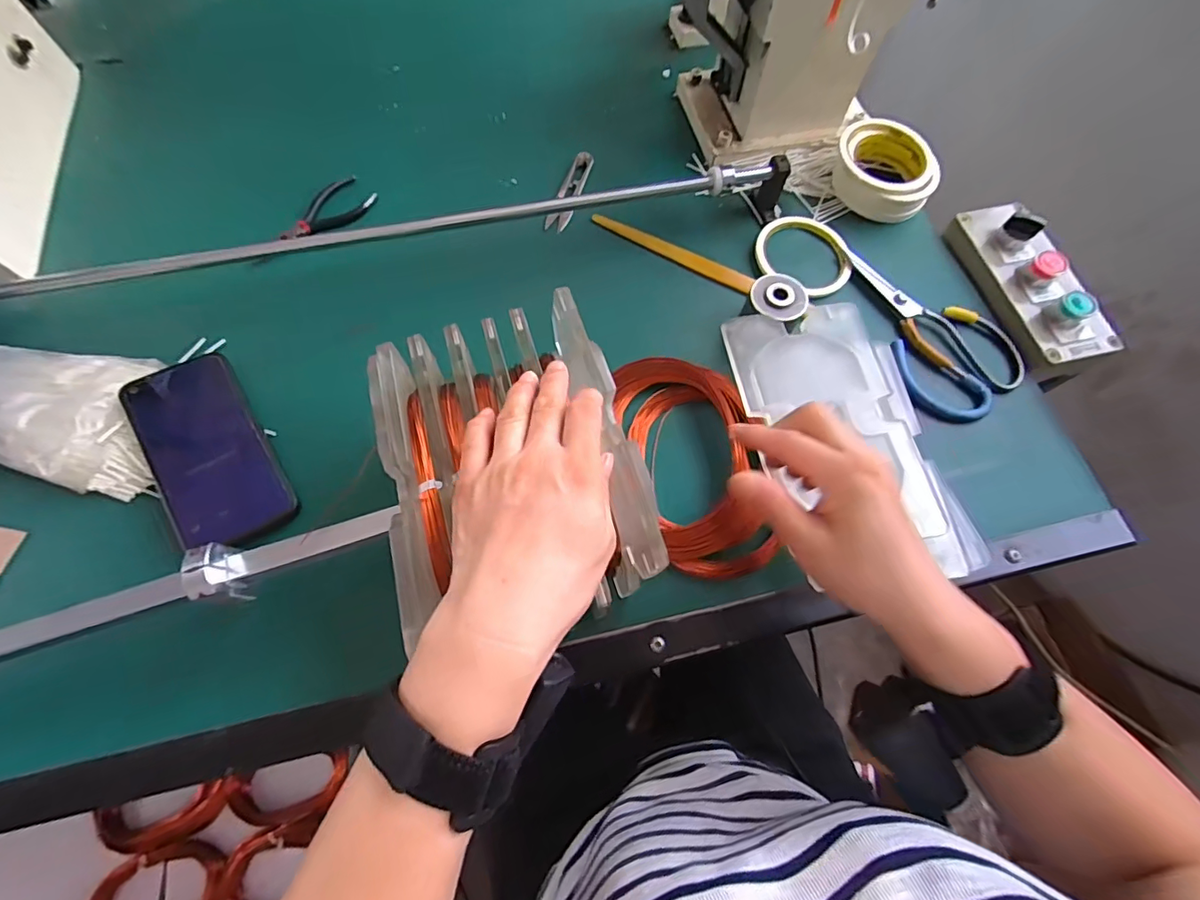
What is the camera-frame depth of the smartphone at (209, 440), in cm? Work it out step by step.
Opposite edges: (174, 364), (247, 544)
Real span across the line of sight ≈ 15.0 cm
Span in the image = √((247 - 174)² + (544 - 364)²) = 194 px
Focal length ≈ 510 px
Distance from the camera = focal length × real span / span in the image = 510 × 15.0 / 194 = 39.4 cm
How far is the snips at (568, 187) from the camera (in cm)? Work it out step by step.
Opposite edges: (589, 152), (553, 230)
Real span across the line of sight ≈ 8.6 cm
Span in the image = √((589 - 553)² + (230 - 152)²) = 86 px
Distance from the camera = focal length × real span / span in the image = 510 × 8.6 / 86 = 51.0 cm
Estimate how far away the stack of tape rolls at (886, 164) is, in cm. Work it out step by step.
Opposite edges: (832, 171), (940, 170)
Real span across the line of sight ≈ 10.9 cm
Span in the image = √((940 - 832)² + (171 - 170)²) = 108 px
Distance from the camera = focal length × real span / span in the image = 510 × 10.9 / 108 = 51.5 cm
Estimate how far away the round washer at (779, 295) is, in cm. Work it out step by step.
Opposite edges: (749, 298), (809, 298)
Real span across the line of sight ≈ 5.0 cm
Span in the image = 809 - 749 = 60 px
Distance from the camera = focal length × real span / span in the image = 510 × 5.0 / 60 = 42.5 cm
